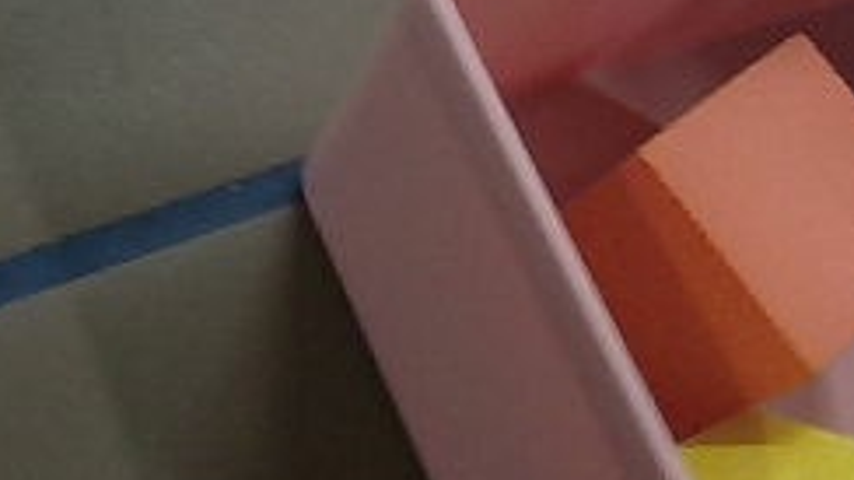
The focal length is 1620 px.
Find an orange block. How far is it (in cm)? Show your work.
Position in the image: (771, 225)
Edge pixels: (666, 127), (834, 352)
Size in pixels = √((834 − 666)² + (352 − 127)²) = 281 px
Actual size ≈ 6.0 cm
Distance = focal length × actual size ÷ size in pixels = 1620 × 6.0 ÷ 281 = 34.6 cm
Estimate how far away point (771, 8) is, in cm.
45.2
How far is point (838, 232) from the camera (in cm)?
36.5
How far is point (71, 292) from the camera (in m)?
0.358
